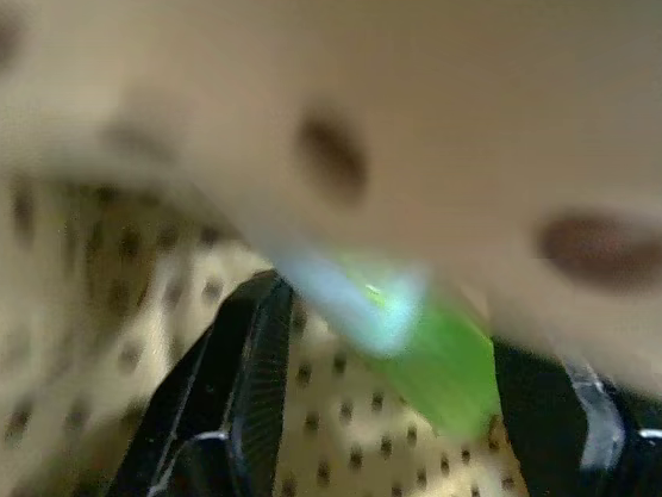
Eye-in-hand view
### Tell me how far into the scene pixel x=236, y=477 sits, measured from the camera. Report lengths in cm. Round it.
6 cm

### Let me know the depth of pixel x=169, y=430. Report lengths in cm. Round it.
6 cm

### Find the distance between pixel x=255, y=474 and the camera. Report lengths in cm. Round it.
7 cm

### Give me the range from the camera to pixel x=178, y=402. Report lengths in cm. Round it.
7 cm

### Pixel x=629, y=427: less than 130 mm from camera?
Yes

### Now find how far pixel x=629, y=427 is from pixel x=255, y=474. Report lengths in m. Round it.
0.05 m

